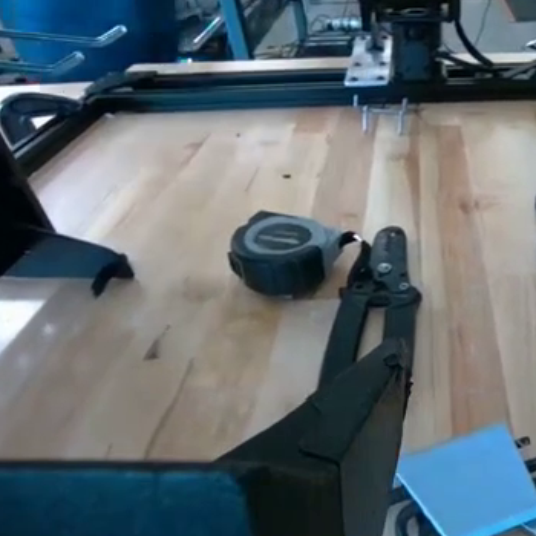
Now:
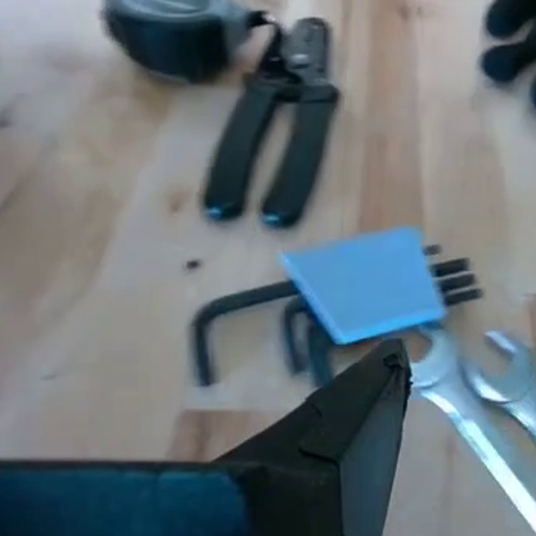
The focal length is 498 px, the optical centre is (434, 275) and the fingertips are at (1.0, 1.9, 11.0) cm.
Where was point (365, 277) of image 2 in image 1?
[466, 480]
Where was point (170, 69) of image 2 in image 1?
[281, 292]
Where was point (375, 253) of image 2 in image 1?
[473, 454]
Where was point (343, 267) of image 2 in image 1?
[446, 471]
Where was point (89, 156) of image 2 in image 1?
[220, 378]
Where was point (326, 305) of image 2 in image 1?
[432, 511]
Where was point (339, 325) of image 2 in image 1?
[446, 530]
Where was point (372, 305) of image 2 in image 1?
[477, 508]
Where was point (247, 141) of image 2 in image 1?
[348, 349]
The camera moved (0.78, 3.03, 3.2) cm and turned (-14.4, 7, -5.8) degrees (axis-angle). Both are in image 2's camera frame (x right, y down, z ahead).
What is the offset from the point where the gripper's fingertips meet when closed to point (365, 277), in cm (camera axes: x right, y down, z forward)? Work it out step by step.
In image 1: (466, 480)
Lens distortion: small
With the camera's turn undone = (466, 480) rotated by (14.4, -7, 5.8) degrees = (391, 344)
Parallax in y = 344 - 277 = 67 px
Pixels from centre = 344 - 275 = 69 px
Depth = (focal length * move down - pixels from centre * move ahead) / parallax = (498 * 3.03 - 69 * 3.2) / 67 = (1508.94 - 220.8) / 67 = 1288.14 / 67 = 19.2 cm
Right of the camera = (x - centre x) * depth / focal length = (365 - 434) * 19.2 / 498 = -2.7 cm
Down from the camera = (y - centre y) * depth / focal length = (277 - 275) * 19.2 / 498 = 0.1 cm
Offset = (right, down, depth) - fingertips = (-2.7, 0.1, 19.2) - (1.0, 1.9, 11.0) = (-3.7, -1.8, 8.2) cm
Between the fingers? no
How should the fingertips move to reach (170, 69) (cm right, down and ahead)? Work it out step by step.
In image 1: (281, 292)
Lens distortion: small
With the camera's turn undone = (281, 292) rotated by (14.4, -7, 5.8) degrees = (211, 143)
Parallax in y = 143 - 69 = 74 px
Pixels from centre = 143 - 275 = -132 px
Depth = (focal length * move down - pixels from centre * move ahead) / parallax = (498 * 3.03 - (-132) * 3.2) / 74 = (1508.94 - (-422.4)) / 74 = 1931.34 / 74 = 26.1 cm
Right of the camera ~ -14.0 cm
Down from the camera ~ -10.9 cm
Offset = (right, down, depth) - fingertips = (-14.0, -10.9, 26.1) - (1.0, 1.9, 11.0) = (-15.0, -12.8, 15.1) cm
Between the fingers? no
